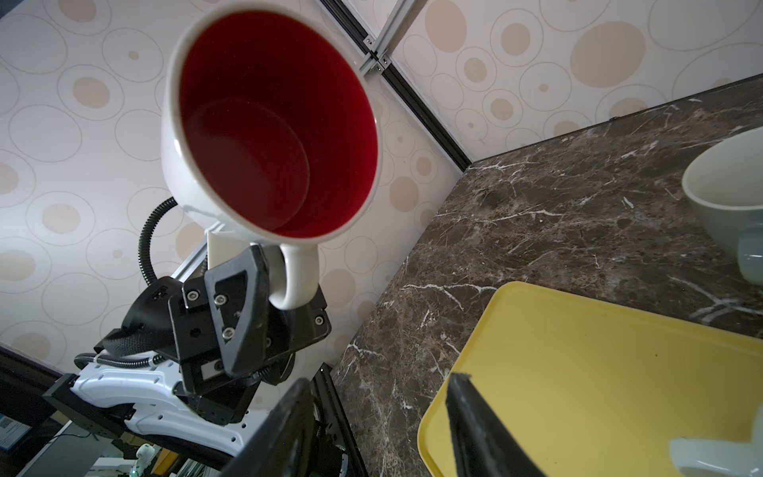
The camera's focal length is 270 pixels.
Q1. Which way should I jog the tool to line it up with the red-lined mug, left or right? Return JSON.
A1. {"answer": "left"}

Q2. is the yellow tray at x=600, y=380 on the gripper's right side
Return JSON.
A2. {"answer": true}

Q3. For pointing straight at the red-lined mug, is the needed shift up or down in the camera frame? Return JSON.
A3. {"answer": "up"}

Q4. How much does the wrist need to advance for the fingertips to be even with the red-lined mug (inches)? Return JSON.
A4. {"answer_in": 4.0}

